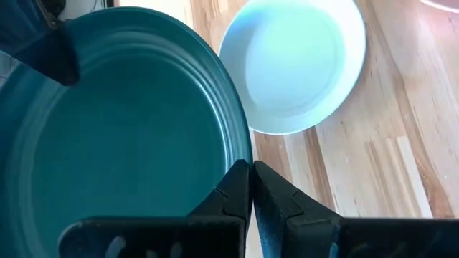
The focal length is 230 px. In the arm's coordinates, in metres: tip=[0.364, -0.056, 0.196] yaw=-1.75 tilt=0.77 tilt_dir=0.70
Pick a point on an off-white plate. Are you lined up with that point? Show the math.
Off-white plate: pixel (292, 49)
Where the gripper would land, going straight down: (343, 162)
Error right in the picture ≈ -0.054 m
Error up in the picture ≈ 0.150 m
Picture right, in the arm's axes = (cos(yaw), sin(yaw)) = (cos(-1.75), sin(-1.75)) = (-0.178, -0.984)
Picture up, in the arm's axes = (-sin(yaw), cos(yaw)) = (0.984, -0.178)
Move = error right * picture right + error up * picture up = -0.054 * (-0.178, -0.984) + 0.150 * (0.984, -0.178) = (0.157, 0.026) m
Goal = tip + move = (0.364, -0.056) + (0.157, 0.026) = (0.521, -0.030) m
Length of the move = sqrt(0.157^2 + 0.026^2) = 0.159 m
Lined up (within 0.02 m)? 0.159 >= 0.02, so no
